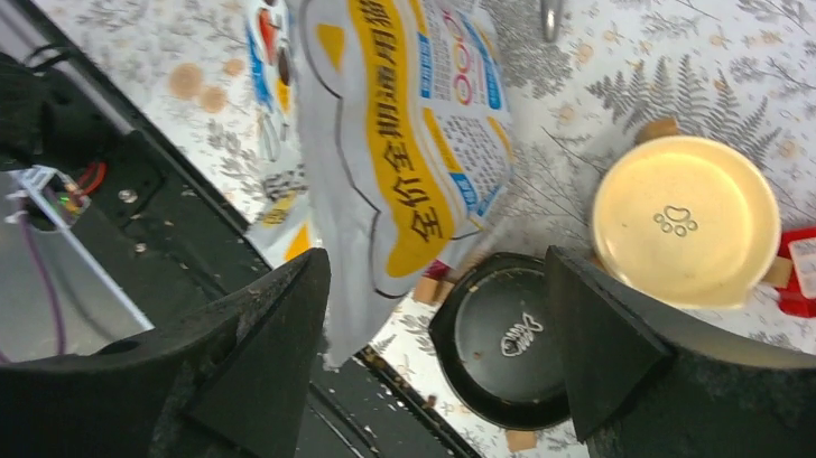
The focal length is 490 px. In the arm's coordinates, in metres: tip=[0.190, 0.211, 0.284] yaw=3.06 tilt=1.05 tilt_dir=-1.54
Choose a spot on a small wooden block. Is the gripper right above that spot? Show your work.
Small wooden block: at (521, 439)
Where the gripper would land: (498, 269)
Offset right in the picture ≈ 0.015 m
Offset up in the picture ≈ -0.133 m
Picture right, in the arm's axes = (cos(yaw), sin(yaw)) = (cos(3.06), sin(3.06)) = (-0.997, 0.082)
Picture up, in the arm's axes = (-sin(yaw), cos(yaw)) = (-0.082, -0.997)
Move = offset right × picture right + offset up × picture up = 0.015 × (-0.997, 0.082) + (-0.133) × (-0.082, -0.997) = (-0.004, 0.134) m
Target = tip + move = (0.190, 0.211) + (-0.004, 0.134) = (0.186, 0.345) m
Distance to move = √((-0.004)² + 0.134²) = 0.134 m
Lined up (within 0.02 m)? 0.134 ≥ 0.02, so no
